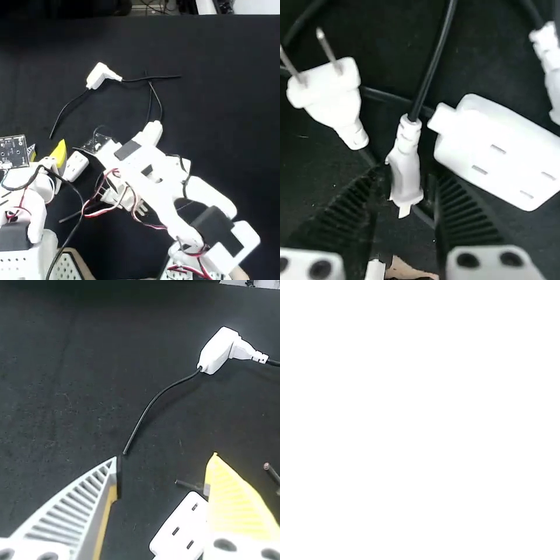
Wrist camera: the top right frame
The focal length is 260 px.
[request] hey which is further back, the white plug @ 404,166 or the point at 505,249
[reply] the white plug @ 404,166
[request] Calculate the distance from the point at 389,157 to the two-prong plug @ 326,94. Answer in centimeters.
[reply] 3.9 cm
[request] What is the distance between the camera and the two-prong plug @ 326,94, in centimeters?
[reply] 9.6 cm
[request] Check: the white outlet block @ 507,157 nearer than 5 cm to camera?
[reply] no
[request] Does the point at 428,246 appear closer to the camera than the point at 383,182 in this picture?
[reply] no
